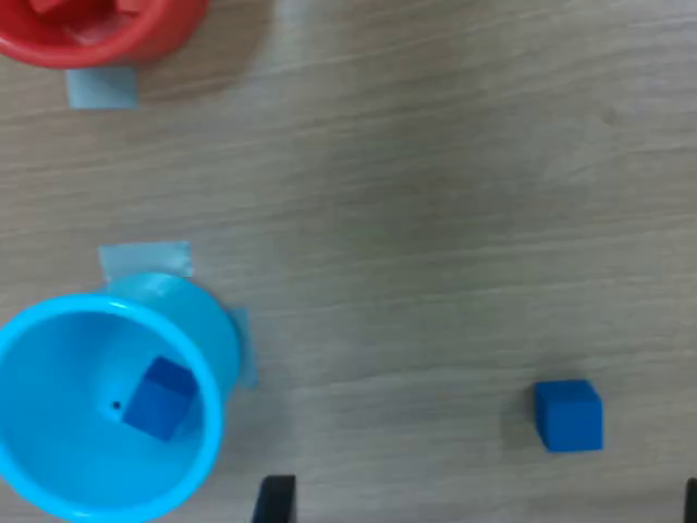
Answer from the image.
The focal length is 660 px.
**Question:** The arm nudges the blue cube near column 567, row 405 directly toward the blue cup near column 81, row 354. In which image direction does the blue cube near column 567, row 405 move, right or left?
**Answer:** Left

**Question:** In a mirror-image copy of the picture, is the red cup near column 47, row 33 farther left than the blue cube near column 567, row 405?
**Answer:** No

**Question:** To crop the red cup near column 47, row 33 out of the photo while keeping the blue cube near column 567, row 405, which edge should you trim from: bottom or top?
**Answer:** Top

